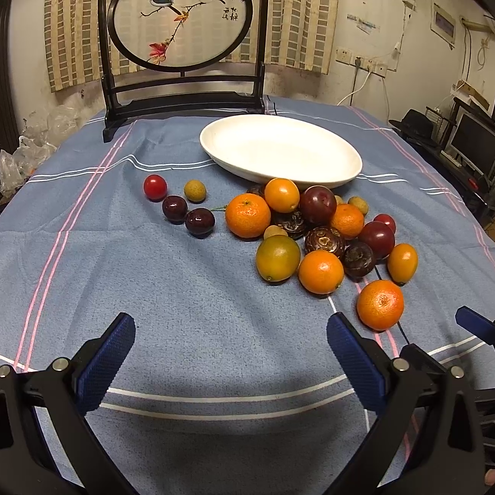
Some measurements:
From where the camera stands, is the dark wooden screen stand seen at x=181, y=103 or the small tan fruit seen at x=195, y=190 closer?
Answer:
The small tan fruit.
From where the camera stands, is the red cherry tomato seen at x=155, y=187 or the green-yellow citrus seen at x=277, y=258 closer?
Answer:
The green-yellow citrus.
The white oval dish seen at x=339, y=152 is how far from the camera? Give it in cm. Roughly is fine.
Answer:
35 cm.
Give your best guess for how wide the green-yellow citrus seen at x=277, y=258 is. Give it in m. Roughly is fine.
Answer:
0.04 m.
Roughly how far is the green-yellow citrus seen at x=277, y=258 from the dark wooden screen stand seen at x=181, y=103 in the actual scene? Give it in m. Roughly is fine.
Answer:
0.45 m.
